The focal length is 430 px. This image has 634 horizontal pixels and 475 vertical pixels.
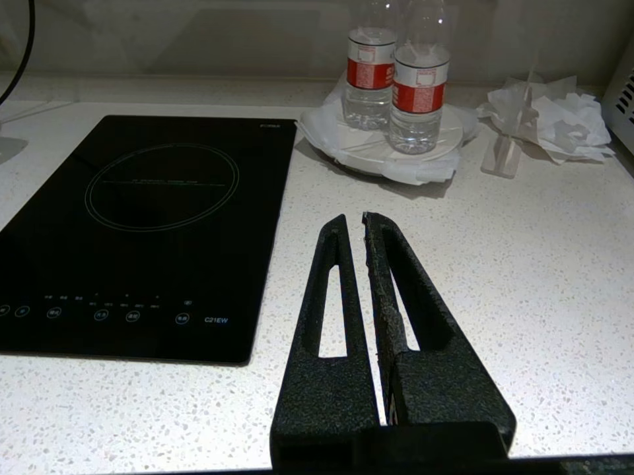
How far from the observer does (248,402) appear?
342mm

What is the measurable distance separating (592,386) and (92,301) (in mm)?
454

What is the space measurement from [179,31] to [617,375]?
0.71 meters

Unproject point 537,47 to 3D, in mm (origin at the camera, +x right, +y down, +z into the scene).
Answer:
(336, -290, 641)

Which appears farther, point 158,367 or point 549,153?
point 549,153

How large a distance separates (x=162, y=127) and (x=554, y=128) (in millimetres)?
564

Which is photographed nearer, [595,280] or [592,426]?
[592,426]

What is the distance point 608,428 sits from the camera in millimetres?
321

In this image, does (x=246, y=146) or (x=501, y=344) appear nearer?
(x=501, y=344)

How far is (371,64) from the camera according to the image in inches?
21.15

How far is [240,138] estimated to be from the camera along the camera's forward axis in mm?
626

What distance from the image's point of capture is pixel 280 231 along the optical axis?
48.6cm

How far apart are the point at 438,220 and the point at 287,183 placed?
195 mm

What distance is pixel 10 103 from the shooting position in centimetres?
72.2

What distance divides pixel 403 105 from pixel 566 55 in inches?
13.20

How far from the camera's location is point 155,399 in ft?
1.13

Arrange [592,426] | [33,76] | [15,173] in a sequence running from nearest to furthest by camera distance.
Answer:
[592,426], [15,173], [33,76]

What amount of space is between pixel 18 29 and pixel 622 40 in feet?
3.03

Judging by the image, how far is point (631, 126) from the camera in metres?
0.56

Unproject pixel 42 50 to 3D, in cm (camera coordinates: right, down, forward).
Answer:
(-44.1, -30.1, 69.3)

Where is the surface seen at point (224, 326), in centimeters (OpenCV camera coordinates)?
(-8.4, 8.1, 38.8)

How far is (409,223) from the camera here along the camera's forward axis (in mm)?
495

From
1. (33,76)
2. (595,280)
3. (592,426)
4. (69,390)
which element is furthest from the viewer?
(33,76)
